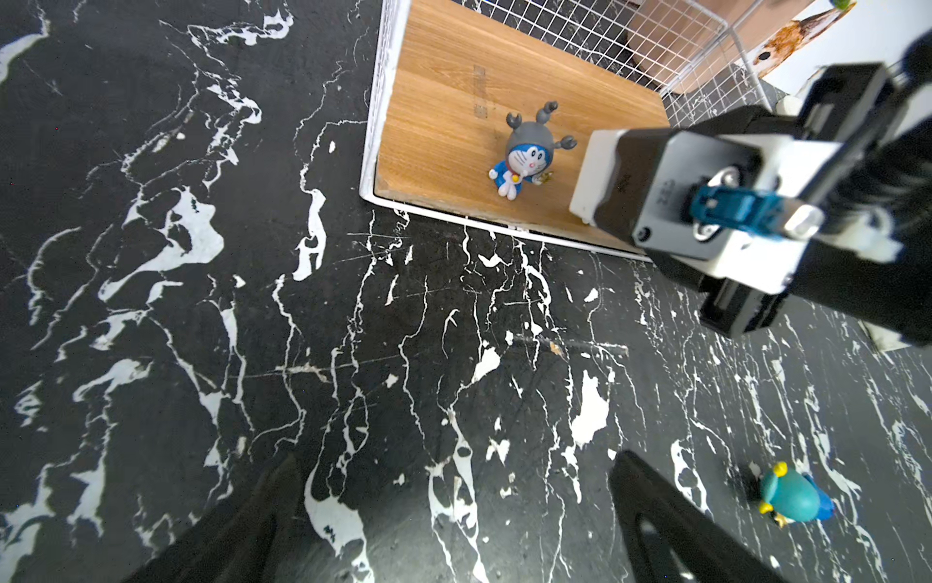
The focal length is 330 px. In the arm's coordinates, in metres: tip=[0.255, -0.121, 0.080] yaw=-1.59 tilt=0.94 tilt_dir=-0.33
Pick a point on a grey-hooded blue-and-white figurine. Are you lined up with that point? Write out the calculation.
Grey-hooded blue-and-white figurine: pixel (532, 144)
Where the gripper would land if it went straight down: (399, 456)
Error right in the picture ≈ 0.054 m
Error up in the picture ≈ 0.150 m
Picture right, in the arm's axes = (cos(yaw), sin(yaw)) = (cos(-1.59), sin(-1.59)) = (-0.019, -1.000)
Picture up, in the arm's axes = (-sin(yaw), cos(yaw)) = (1.000, -0.019)
Move = error right * picture right + error up * picture up = 0.054 * (-0.019, -1.000) + 0.150 * (1.000, -0.019) = (0.149, -0.057) m
Target = tip + move = (0.255, -0.121) + (0.149, -0.057) = (0.404, -0.178) m
Length of the move = sqrt(0.149^2 + (-0.057)^2) = 0.160 m
Lined up (within 0.02 m)? 0.160 >= 0.02, so no
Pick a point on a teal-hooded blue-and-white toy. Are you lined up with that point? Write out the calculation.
Teal-hooded blue-and-white toy: pixel (794, 499)
Where the gripper would land if it went straight down: (399, 456)
Error right in the picture ≈ 0.256 m
Error up in the picture ≈ -0.029 m
Picture right, in the arm's axes = (cos(yaw), sin(yaw)) = (cos(-1.59), sin(-1.59)) = (-0.019, -1.000)
Picture up, in the arm's axes = (-sin(yaw), cos(yaw)) = (1.000, -0.019)
Move = error right * picture right + error up * picture up = 0.256 * (-0.019, -1.000) + (-0.029) * (1.000, -0.019) = (-0.034, -0.255) m
Target = tip + move = (0.255, -0.121) + (-0.034, -0.255) = (0.221, -0.376) m
Length of the move = sqrt((-0.034)^2 + (-0.255)^2) = 0.257 m
Lined up (within 0.02 m)? 0.257 >= 0.02, so no
